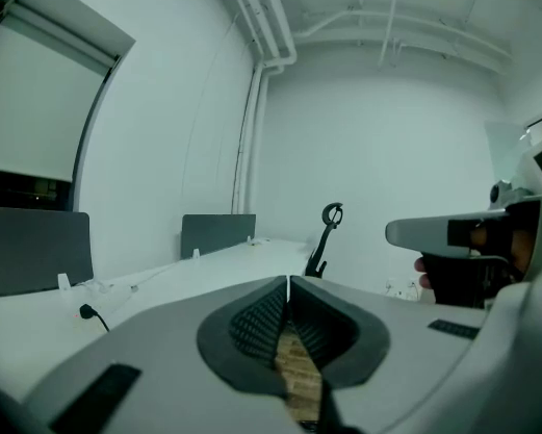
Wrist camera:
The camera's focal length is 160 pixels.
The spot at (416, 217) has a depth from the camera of 1.2 m.
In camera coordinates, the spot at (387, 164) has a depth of 1.3 m.
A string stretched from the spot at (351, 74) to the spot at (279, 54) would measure 0.9 m.
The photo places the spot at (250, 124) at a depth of 1.4 m.
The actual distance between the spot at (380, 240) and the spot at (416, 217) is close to 0.5 m.
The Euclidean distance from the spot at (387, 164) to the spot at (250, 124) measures 1.4 m.
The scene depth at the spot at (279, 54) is 1.2 m.
